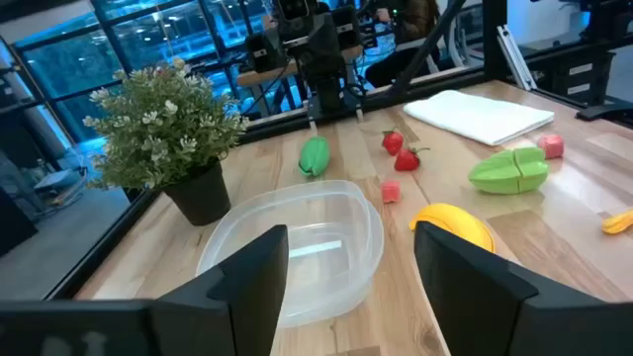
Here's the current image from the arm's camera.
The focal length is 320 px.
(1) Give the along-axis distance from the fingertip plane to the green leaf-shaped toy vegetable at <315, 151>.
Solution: Projected onto the approach axis, the distance from the fingertips to the green leaf-shaped toy vegetable at <315, 151> comes to 399mm.
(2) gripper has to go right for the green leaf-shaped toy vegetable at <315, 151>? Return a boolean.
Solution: False
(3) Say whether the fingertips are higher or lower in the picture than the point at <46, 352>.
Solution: The fingertips are higher in the picture.
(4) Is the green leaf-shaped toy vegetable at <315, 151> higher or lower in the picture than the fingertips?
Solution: The green leaf-shaped toy vegetable at <315, 151> is higher in the picture.
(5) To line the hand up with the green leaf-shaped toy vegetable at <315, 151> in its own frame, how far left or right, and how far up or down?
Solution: The in-plane displacement from the gripper axis to the green leaf-shaped toy vegetable at <315, 151> amounts to 19mm to the left and 75mm down.
